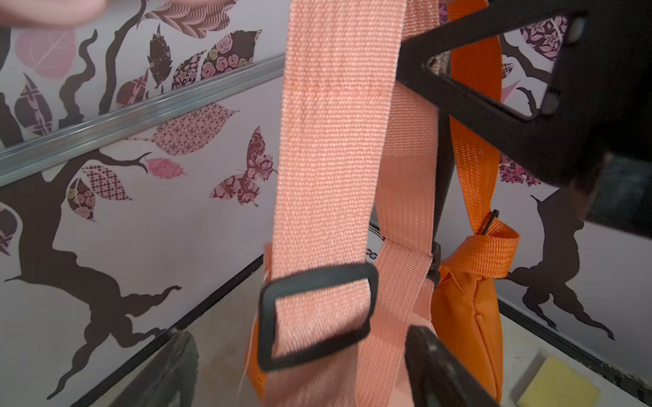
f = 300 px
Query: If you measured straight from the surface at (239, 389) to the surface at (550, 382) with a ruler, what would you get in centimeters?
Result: 52.5
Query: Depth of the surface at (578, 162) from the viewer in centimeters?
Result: 11.0
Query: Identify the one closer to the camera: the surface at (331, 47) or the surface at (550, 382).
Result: surface at (331, 47)
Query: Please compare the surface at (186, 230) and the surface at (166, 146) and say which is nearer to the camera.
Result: surface at (166, 146)
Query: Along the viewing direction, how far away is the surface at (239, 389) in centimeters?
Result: 54.4
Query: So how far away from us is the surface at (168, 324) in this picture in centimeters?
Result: 63.5
